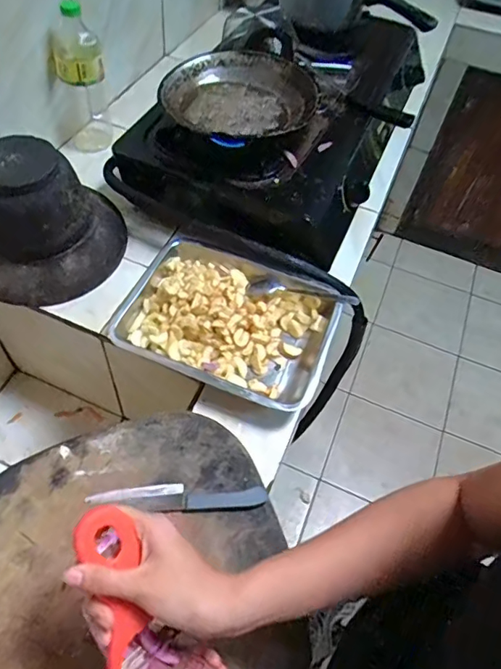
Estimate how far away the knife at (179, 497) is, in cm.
51.4
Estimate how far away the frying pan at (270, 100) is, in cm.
75.3
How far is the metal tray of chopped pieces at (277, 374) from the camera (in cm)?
68.9
